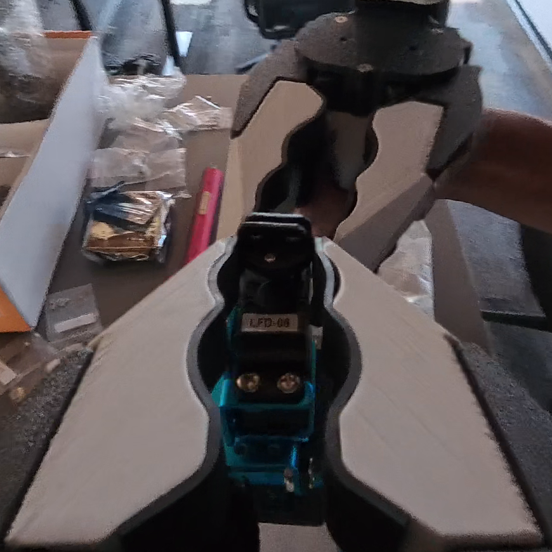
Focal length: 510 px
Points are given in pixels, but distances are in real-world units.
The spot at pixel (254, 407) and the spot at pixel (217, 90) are 23 in apart.
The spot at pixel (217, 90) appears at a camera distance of 25 in.
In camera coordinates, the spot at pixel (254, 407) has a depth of 5 in.
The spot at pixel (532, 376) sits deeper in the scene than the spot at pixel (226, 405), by 54 in.
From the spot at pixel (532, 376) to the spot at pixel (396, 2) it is 60 in.
